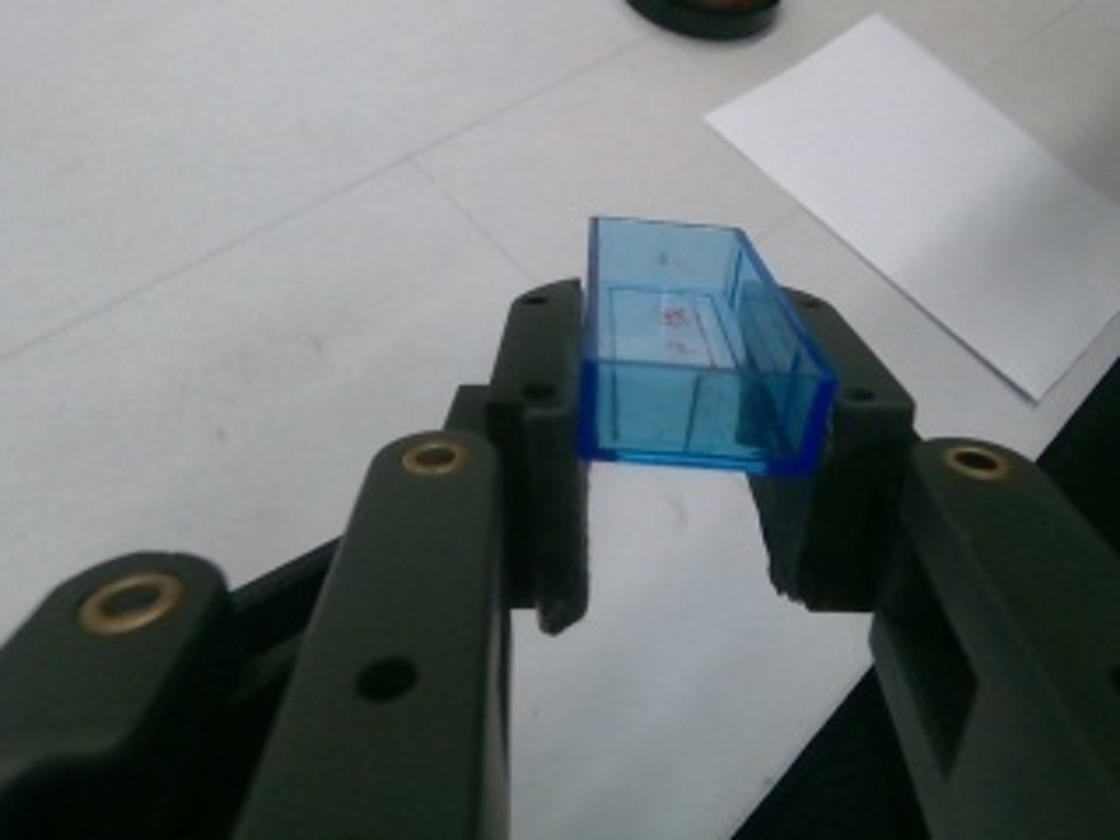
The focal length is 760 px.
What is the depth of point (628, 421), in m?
0.087
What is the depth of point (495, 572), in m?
0.064
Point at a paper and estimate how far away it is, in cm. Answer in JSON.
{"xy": [1006, 246], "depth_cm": 26.4}
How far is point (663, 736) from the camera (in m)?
0.171
